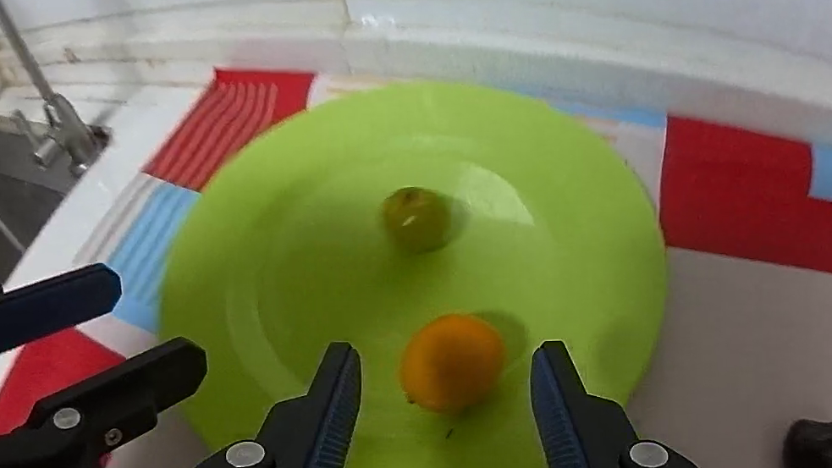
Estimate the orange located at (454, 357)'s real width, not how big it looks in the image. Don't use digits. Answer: Three centimetres
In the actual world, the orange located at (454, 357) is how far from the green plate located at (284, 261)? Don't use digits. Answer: Eleven centimetres
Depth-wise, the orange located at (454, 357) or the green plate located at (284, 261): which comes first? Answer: The orange
